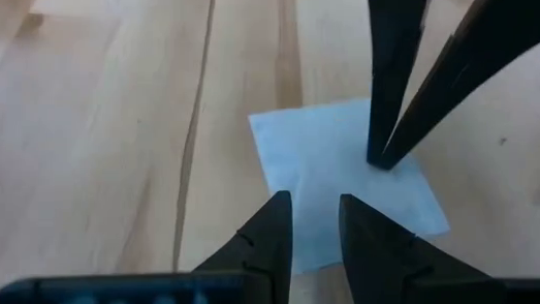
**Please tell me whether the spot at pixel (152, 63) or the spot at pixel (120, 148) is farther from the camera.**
spot at pixel (152, 63)

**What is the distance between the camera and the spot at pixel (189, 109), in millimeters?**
139

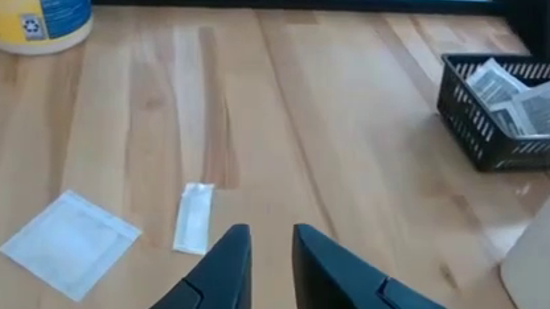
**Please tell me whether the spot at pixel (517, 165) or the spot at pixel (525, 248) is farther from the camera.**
spot at pixel (517, 165)

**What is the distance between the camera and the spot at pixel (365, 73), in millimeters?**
457

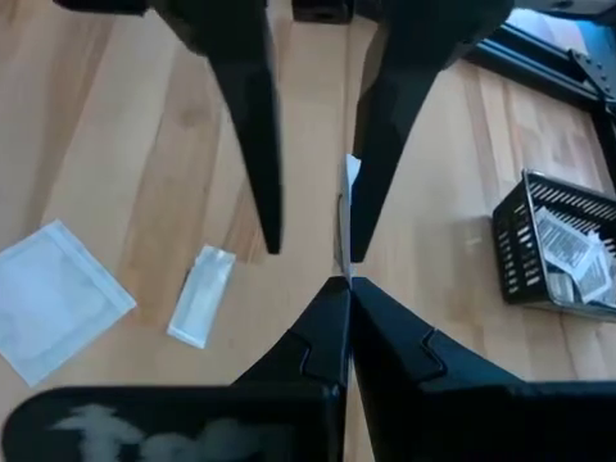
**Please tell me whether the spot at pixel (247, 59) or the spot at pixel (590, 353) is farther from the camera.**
spot at pixel (590, 353)

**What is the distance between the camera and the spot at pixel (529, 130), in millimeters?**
451

